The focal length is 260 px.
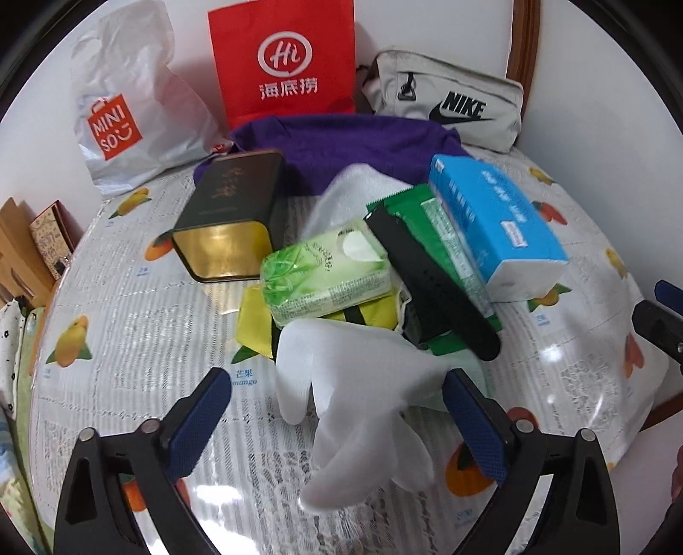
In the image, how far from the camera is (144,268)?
0.221 meters

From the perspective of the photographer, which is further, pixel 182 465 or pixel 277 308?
pixel 277 308

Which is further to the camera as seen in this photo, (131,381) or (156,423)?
(131,381)

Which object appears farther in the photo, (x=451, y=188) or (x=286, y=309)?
(x=451, y=188)

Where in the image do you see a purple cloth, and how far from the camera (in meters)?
(354, 141), 0.363 meters

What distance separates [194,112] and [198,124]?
0.080 feet

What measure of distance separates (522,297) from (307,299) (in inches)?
7.39

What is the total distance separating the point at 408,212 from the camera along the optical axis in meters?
0.183

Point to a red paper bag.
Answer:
(286, 60)

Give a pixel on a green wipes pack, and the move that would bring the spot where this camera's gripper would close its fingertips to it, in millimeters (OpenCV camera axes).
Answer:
[327,273], offset (-5, -48, 18)

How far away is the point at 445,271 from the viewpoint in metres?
0.166

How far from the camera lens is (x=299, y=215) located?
0.257 meters

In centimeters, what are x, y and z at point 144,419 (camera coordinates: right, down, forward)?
(-14.0, 8.9, 13.7)

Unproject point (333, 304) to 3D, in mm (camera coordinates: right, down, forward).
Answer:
(-2, 4, 148)

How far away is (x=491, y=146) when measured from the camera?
39.8 cm

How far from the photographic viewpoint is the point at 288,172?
253 mm

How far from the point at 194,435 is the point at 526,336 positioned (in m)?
0.231

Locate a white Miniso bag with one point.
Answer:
(128, 111)

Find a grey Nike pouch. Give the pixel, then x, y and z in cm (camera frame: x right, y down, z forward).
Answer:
[448, 103], at (20.1, -34.9, 34.5)

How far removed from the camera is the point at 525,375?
157 millimetres

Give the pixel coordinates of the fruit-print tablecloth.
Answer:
(141, 325)

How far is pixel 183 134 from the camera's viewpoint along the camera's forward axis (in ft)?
0.979

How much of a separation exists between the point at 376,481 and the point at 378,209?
0.169 meters
